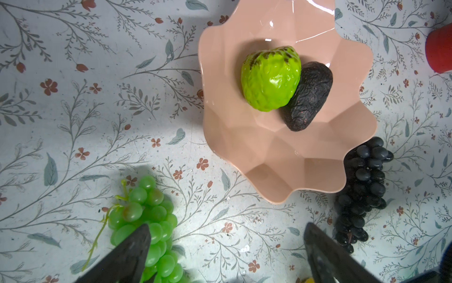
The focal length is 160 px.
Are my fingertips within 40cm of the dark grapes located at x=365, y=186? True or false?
true
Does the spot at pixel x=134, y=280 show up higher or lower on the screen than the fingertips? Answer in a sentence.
The spot at pixel x=134, y=280 is lower in the picture.
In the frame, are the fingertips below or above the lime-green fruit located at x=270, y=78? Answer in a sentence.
The fingertips appear below the lime-green fruit located at x=270, y=78 in the frame.
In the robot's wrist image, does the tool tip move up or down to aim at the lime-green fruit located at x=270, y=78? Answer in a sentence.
Go up.
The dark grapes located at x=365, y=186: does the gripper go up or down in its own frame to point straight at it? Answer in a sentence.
For pointing at the dark grapes located at x=365, y=186, the required vertical shift in the end effector's frame is down.
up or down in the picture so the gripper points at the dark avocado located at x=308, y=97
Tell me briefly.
Up.
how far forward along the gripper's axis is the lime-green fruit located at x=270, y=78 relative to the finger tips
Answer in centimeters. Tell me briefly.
12.6cm forward.
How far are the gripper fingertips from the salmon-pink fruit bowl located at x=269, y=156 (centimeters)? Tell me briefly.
15.0cm, roughly.
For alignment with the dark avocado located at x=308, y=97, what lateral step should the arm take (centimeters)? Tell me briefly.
Looks like 10.9cm to the right.
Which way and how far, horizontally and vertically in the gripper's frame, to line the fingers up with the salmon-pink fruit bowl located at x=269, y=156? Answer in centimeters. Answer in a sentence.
It's 6.3cm to the right and 3.4cm down in the gripper's frame.
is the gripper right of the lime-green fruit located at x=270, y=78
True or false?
false
